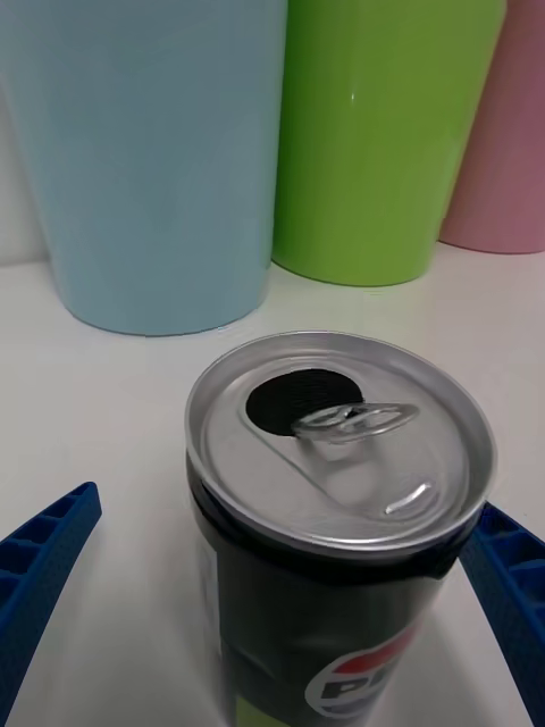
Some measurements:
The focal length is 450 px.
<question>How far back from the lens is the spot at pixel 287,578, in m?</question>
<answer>0.064 m</answer>
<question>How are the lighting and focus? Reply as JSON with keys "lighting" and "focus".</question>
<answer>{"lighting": "fairly even indoor light with soft shadows", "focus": "slightly soft"}</answer>
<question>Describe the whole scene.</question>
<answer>An opened dark drink can with a silver top stands on a white surface, between two blue gripper fingers at the edges of the view. Behind it are three smooth containers in light blue, green and pink.</answer>
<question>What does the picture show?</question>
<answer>It shows an opened black soda can on a white surface between blue gripper fingers, with three colorful containers behind it.</answer>
